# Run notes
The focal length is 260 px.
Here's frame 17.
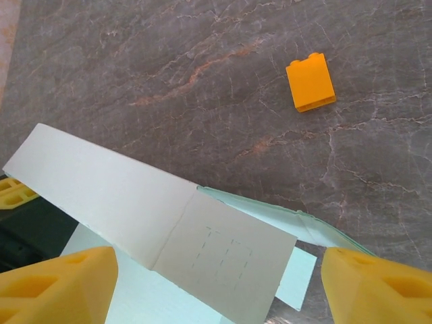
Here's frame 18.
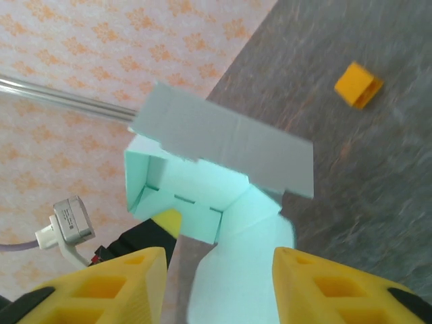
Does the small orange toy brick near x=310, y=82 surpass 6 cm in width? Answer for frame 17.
No
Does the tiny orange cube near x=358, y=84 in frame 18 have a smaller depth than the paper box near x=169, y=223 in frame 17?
No
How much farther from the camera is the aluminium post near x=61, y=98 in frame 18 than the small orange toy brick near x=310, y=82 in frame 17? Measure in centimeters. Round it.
55
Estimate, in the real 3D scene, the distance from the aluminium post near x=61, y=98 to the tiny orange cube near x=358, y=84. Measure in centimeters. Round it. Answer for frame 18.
79
